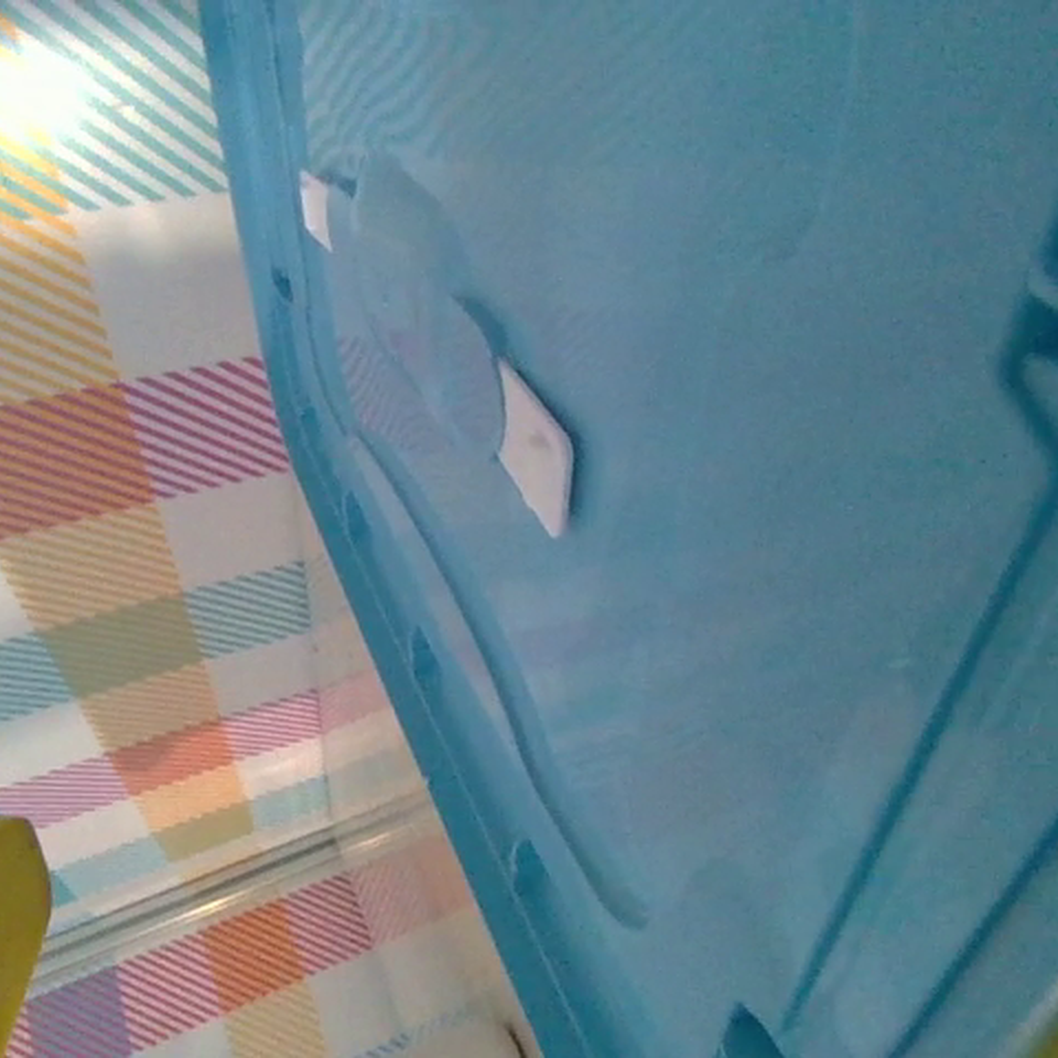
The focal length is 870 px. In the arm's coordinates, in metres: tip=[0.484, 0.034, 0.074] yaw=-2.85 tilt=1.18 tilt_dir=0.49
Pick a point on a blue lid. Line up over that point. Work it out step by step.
Blue lid: at (790, 739)
Where the gripper would land: (846, 713)
Gap right in the image ~ -0.007 m
Gap up in the image ~ -0.013 m
Image right, in the arm's axes = (cos(yaw), sin(yaw)) = (cos(-2.85), sin(-2.85)) = (-0.958, -0.287)
Image up, in the arm's axes = (-sin(yaw), cos(yaw)) = (0.287, -0.958)
Move = gap right * image right + gap up * image up = -0.007 * (-0.958, -0.287) + (-0.013) * (0.287, -0.958) = (0.003, 0.014) m
New position = tip + move = (0.484, 0.034) + (0.003, 0.014) = (0.487, 0.048) m
Length of the move = sqrt(0.003**2 + 0.014**2) = 0.014 m
Lined up before the move (within 0.02 m)? 0.014 < 0.02, so yes
